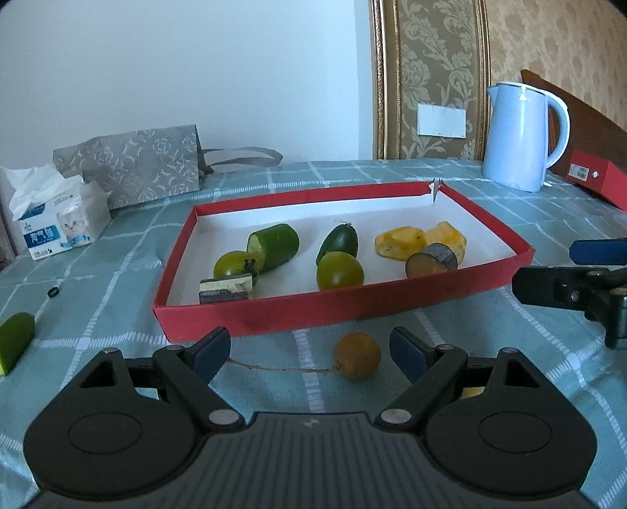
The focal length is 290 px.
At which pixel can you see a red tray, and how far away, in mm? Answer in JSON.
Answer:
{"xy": [313, 309], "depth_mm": 185}

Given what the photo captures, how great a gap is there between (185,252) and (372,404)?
0.209m

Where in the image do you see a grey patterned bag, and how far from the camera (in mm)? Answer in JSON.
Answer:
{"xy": [133, 168], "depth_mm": 418}

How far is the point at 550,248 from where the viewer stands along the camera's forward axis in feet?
0.929

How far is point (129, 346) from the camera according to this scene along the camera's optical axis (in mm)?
178

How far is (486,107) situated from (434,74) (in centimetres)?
21.8

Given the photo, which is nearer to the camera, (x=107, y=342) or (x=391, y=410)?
(x=391, y=410)

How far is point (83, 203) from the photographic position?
0.303 metres

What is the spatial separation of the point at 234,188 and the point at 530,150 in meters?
0.601

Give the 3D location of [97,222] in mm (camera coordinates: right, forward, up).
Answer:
(-315, 346, 57)

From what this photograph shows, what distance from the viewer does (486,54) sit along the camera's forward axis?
2.012 ft

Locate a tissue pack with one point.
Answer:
(54, 219)

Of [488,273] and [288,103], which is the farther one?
[288,103]

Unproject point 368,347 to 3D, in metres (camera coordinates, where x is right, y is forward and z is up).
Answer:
(0.032, 0.156, -0.048)

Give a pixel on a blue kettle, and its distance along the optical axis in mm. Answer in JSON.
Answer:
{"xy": [523, 137], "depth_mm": 453}

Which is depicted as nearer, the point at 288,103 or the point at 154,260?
the point at 154,260

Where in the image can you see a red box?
[599,180]

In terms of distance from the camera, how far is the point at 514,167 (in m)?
0.487

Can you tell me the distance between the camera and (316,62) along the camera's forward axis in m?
0.654

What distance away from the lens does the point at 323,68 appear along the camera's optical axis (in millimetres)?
668

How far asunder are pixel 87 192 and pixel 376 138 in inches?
25.67

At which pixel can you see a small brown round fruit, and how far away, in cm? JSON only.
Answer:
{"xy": [357, 355], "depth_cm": 15.3}

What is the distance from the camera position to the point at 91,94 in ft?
1.772
